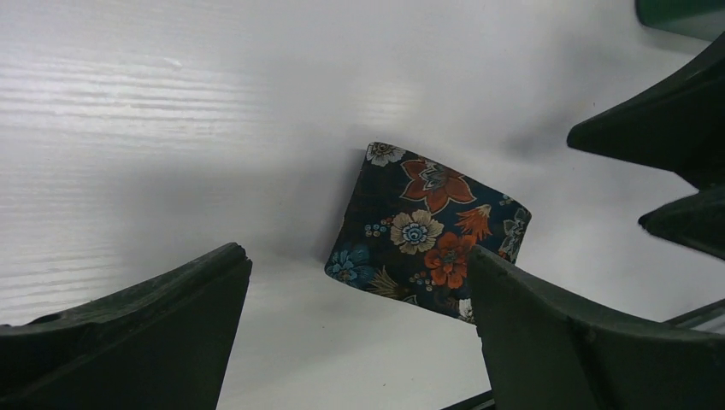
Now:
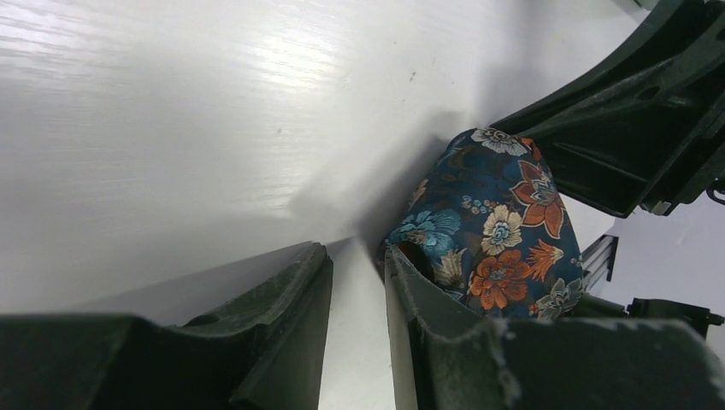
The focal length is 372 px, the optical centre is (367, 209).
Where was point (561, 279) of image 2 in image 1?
moved
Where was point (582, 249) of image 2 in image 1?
[676, 313]
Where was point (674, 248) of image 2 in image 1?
out of view
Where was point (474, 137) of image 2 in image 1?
moved
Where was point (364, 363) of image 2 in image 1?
[355, 375]
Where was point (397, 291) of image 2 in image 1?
on the gripper
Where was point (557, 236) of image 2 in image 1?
moved
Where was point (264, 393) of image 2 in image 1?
on the gripper
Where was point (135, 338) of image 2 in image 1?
on the gripper
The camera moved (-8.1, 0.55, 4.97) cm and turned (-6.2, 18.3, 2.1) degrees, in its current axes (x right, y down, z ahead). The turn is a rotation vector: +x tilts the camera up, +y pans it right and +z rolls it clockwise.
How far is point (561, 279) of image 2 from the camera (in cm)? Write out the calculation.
Same point in image 1: it moved, so can't triangulate
Depth: about 15.0 cm
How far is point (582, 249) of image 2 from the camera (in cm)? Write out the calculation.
Same point in image 1: (676, 313)
Lens distortion: small
Corrected for the turn = (676, 313) rotated by (6.2, -18.3, -2.1) degrees = (511, 249)
Parallax in x = 511 - 582 = -71 px
Pixels from centre = 511 - 367 = 144 px
Depth = (focal length * move right - pixels from centre * move ahead) / parallax = (372 * (-8.1) - 144 * 4.97) / (-71) = (-3013.2 - 715.68) / (-71) = -3728.88 / (-71) = 52.5 cm
